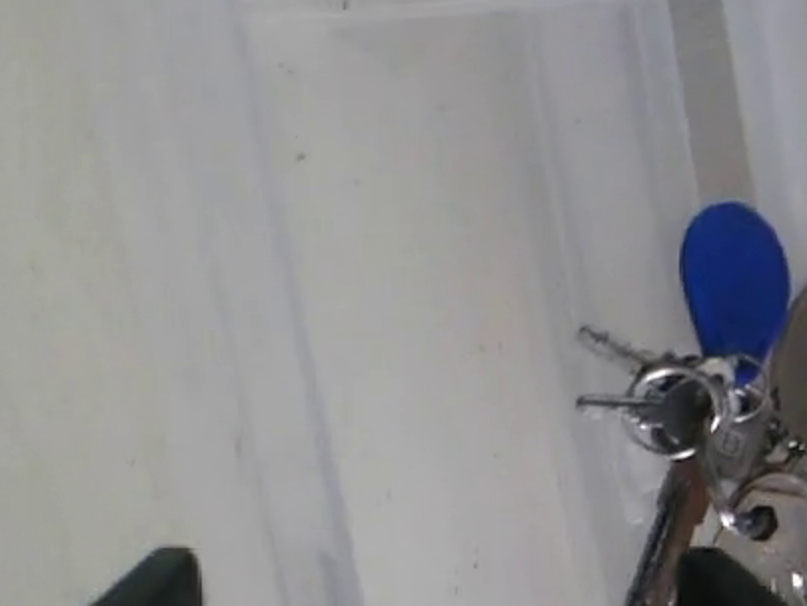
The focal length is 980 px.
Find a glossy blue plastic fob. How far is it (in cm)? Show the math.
Location: (736, 275)
Endpoints: (735, 203), (735, 355)
Size in the image = 355 - 203 = 152 px
True size ≈ 3.4 cm
Depth = focal length · true size / size in the image = 980 · 3.4 / 152 = 21.9 cm
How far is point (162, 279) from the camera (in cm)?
24.6
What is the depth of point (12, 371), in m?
0.230
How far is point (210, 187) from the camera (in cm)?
25.3
